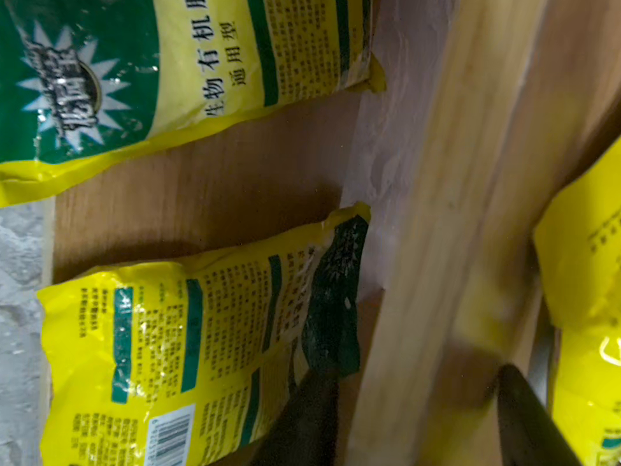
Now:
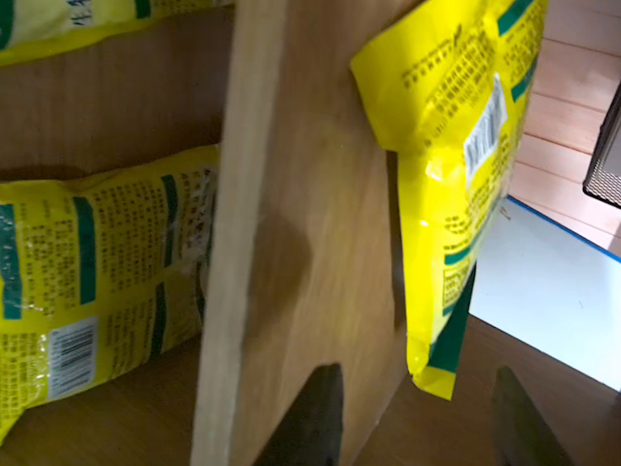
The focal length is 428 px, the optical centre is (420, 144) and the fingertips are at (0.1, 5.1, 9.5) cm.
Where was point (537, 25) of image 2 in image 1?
out of view
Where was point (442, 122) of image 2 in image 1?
out of view
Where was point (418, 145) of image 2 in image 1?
[598, 322]
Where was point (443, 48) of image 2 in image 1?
out of view
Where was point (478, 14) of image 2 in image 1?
out of view
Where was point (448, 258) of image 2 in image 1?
[608, 441]
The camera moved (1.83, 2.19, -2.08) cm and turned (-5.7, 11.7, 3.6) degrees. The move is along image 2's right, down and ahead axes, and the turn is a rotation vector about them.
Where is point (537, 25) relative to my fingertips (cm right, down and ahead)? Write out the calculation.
Same point in image 1: out of view, so can't triangulate
Depth by eye ≈ 16.7 cm
Right of the camera ≈ 4.6 cm
Down from the camera ≈ -4.3 cm
From the fingertips = (right, down, depth) − fingertips = (4.6, -4.3, 16.7) − (0.1, 5.1, 9.5) = (4.5, -9.4, 7.2) cm
Between the fingers? no
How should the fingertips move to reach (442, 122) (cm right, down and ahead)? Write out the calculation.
Same point in image 1: out of view, so can't triangulate
Depth by eye ≈ 11.4 cm
Right of the camera = (x − centre x) × depth / focal length = (442 − 420) × 11.4 / 428 = 0.6 cm
Down from the camera = (y − centre y) × depth / focal length = (122 − 144) × 11.4 / 428 = -0.6 cm
From the fingertips = (right, down, depth) − fingertips = (0.6, -0.6, 11.4) − (0.1, 5.1, 9.5) = (0.5, -5.7, 1.9) cm
Between the fingers? no
